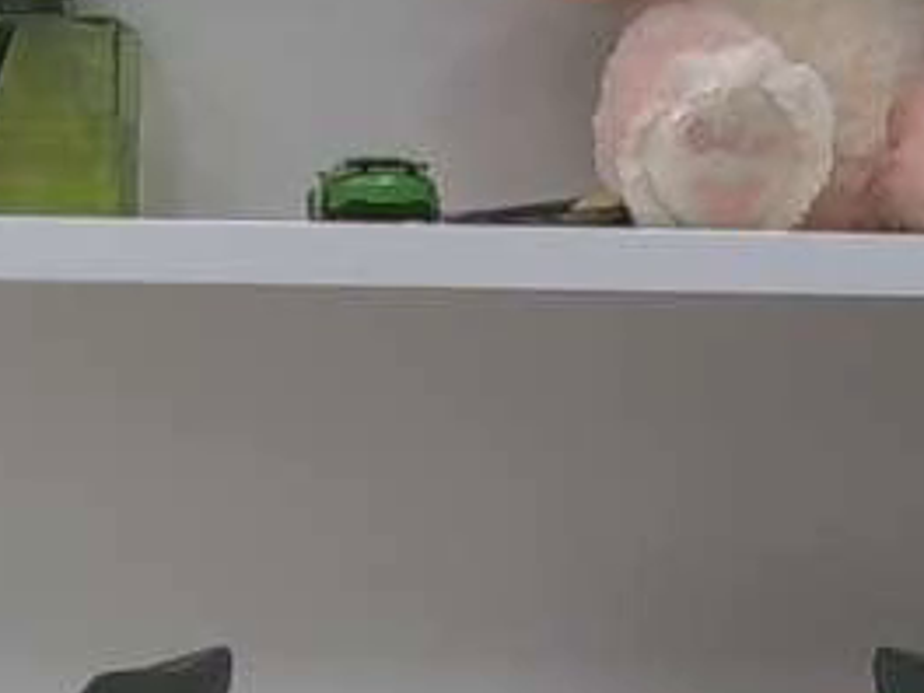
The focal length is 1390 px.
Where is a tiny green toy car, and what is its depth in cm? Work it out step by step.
Pixel: (365, 190)
Edge pixels: (313, 189), (435, 189)
Span in pixels = 435 - 313 = 122 px
True span ≈ 4.1 cm
Distance = focal length * true span / span in pixels = 1390 * 4.1 / 122 = 46.7 cm
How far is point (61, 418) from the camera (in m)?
0.63
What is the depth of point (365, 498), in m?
0.64
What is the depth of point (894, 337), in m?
0.64
